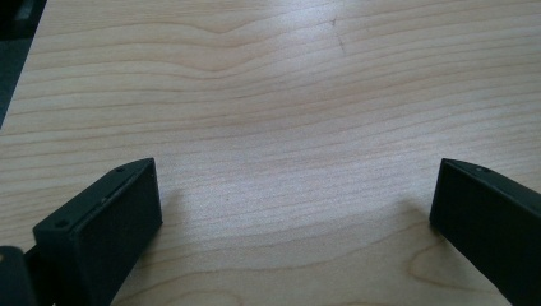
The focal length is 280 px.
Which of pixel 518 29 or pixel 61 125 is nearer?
pixel 61 125

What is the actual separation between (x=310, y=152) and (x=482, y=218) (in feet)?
0.185

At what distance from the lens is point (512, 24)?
5.43 inches

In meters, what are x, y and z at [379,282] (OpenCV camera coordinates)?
(0.034, 0.041, 0.087)

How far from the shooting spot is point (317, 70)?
12.5 centimetres

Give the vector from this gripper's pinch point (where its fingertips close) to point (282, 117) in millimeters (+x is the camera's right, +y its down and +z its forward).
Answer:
(-5, -22, 0)

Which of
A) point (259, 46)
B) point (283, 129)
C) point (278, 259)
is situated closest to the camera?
point (278, 259)

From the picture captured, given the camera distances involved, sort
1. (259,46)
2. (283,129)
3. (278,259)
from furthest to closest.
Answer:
(259,46), (283,129), (278,259)

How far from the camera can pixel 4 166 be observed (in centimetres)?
10.5

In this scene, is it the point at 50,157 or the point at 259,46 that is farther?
the point at 259,46

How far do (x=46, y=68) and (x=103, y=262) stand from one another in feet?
0.372

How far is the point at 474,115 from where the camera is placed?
0.114 m

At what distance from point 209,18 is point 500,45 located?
142 millimetres

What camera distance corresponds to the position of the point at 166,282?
0.087 m

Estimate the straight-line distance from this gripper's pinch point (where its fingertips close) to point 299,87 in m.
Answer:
0.037

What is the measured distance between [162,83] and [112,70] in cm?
2.5

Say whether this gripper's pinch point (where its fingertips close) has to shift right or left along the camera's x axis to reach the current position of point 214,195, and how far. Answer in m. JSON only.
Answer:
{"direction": "left", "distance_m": 0.030}

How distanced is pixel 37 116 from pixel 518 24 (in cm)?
22.8

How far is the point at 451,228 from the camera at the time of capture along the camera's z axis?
3.04 inches

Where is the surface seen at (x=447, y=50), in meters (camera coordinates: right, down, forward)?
(0.084, -0.049, 0.130)

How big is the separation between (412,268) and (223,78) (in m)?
0.103

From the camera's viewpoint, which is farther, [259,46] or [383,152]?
[259,46]

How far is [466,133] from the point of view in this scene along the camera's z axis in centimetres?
11.0

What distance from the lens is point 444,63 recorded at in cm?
12.7

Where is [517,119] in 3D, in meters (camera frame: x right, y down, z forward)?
(0.102, -0.014, 0.113)

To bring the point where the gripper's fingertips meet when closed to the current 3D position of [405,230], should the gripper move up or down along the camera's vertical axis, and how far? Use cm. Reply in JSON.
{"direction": "down", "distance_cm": 1.9}

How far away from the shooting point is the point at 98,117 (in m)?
0.114
